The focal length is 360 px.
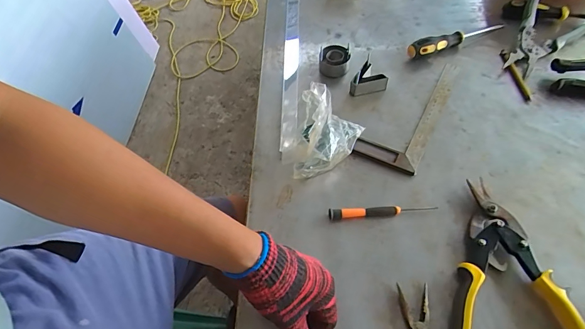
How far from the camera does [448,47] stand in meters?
0.666

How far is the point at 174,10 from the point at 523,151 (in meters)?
2.000

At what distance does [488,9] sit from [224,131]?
42.12 inches

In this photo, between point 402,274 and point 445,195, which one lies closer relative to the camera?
point 402,274

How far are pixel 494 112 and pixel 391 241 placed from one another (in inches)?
11.43

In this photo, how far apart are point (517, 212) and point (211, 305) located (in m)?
0.964

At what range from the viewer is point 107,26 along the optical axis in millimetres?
1512

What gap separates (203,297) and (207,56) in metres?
1.175

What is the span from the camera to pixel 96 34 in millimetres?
1486

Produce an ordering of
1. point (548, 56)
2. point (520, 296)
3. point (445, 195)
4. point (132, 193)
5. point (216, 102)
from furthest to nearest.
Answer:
point (216, 102) > point (548, 56) > point (445, 195) > point (520, 296) > point (132, 193)

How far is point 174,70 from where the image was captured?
1.784m

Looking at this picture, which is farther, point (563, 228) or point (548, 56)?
point (548, 56)

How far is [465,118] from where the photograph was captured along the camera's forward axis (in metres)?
0.579

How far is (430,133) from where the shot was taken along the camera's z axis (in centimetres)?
56.4

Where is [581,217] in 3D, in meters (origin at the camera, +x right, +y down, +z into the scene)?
(0.377, 0.069, 0.474)

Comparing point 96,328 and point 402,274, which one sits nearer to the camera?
point 96,328

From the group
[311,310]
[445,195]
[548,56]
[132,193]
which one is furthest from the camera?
[548,56]

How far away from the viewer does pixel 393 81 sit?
631mm

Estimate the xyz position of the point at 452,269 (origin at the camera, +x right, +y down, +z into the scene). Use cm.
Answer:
(20.0, 13.1, 45.5)

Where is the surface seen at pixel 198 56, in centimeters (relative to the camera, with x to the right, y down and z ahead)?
(-47.7, -54.4, 183.7)

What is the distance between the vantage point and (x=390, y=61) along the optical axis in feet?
2.173

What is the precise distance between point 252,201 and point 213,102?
47.92 inches

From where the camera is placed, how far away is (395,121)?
0.586 metres
